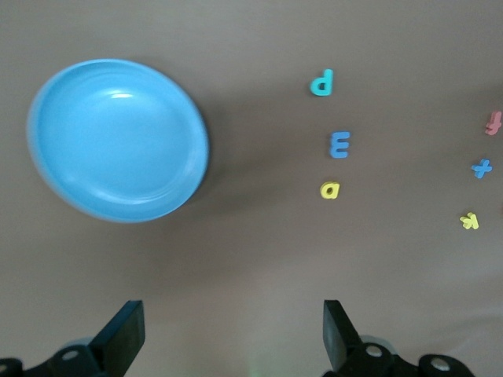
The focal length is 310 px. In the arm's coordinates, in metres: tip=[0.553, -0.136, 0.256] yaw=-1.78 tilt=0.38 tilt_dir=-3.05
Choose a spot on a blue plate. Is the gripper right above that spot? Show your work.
Blue plate: at (118, 137)
Where the gripper would land: (221, 152)
Offset right in the image ~ -0.125 m
Offset up in the image ~ 0.029 m
Image right, in the arm's axes = (cos(yaw), sin(yaw)) = (cos(-1.78), sin(-1.78)) = (-0.208, -0.978)
Image up, in the arm's axes = (-sin(yaw), cos(yaw)) = (0.978, -0.208)
Move = offset right * image right + offset up * image up = -0.125 * (-0.208, -0.978) + 0.029 * (0.978, -0.208) = (0.054, 0.116) m
Target = tip + move = (0.553, -0.136) + (0.054, 0.116) = (0.607, -0.020) m
Length of the move = sqrt(0.054**2 + 0.116**2) = 0.128 m
Lined up (within 0.02 m)? 0.128 >= 0.02, so no
